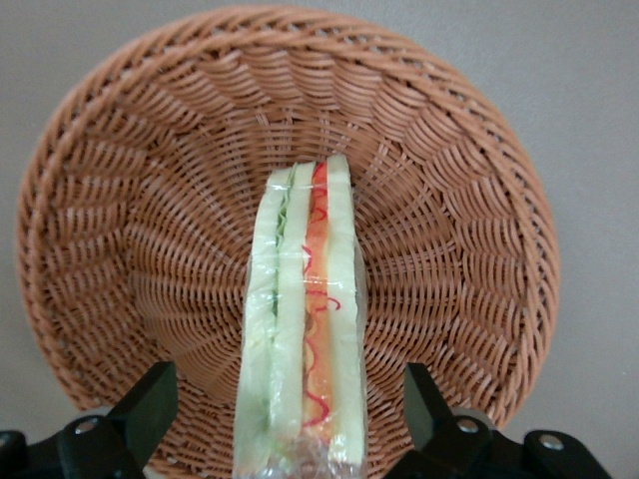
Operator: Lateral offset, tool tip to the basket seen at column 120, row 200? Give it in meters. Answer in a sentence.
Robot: Seen from the wrist camera, the basket seen at column 120, row 200 is offset from the fingertips by 0.114 m to the left.
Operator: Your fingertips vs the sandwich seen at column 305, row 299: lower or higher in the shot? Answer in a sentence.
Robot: The fingertips are lower in the shot.
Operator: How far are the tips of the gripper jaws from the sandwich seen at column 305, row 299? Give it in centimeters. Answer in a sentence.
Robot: The separation between the fingertips and the sandwich seen at column 305, row 299 measures 2.9 cm.
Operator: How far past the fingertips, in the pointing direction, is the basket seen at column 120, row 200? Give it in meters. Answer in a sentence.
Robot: Depth-wise, along the approach, the basket seen at column 120, row 200 lies in front of the fingers by 0.091 m.
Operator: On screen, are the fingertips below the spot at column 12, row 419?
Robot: No.
